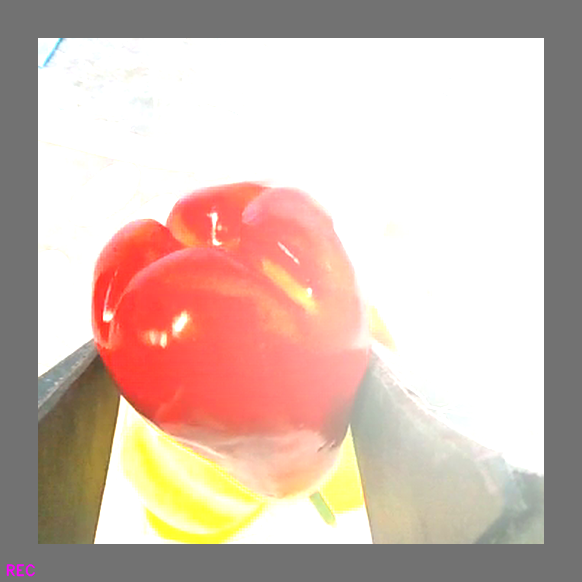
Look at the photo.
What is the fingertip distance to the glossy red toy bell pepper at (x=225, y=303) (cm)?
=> 4 cm.
